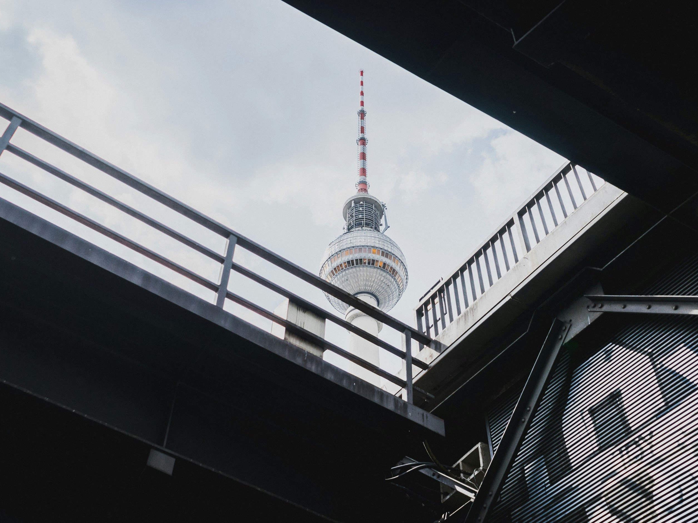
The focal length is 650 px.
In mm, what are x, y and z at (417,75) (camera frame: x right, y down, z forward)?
(682, -1841, 6432)

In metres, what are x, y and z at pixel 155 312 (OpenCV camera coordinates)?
(-2.26, 0.60, 7.67)

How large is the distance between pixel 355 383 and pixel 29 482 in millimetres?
3939

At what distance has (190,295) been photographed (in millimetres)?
7788

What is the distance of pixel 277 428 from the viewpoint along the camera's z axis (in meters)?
8.75

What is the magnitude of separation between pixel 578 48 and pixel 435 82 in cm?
169

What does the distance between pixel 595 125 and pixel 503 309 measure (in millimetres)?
3638

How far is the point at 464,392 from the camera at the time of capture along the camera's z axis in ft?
35.1

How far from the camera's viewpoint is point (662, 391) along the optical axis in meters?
7.68

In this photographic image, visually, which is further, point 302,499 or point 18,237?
point 302,499

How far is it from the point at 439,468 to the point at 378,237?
47025mm

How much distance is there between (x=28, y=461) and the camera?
22.1 ft

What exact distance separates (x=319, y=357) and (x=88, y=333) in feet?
9.50

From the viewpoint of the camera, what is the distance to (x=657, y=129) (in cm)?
759

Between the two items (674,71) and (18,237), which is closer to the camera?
(674,71)

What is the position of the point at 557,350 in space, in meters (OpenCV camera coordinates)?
(3.02, 1.28, 9.32)

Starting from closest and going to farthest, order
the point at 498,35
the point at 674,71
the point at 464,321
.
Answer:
1. the point at 674,71
2. the point at 498,35
3. the point at 464,321

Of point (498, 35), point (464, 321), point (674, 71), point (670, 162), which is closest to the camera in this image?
point (674, 71)

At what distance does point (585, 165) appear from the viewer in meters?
7.65

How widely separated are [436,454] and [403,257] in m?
47.7

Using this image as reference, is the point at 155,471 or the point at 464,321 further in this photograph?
the point at 464,321

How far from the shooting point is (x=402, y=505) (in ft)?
30.7

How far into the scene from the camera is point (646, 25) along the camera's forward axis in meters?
4.95
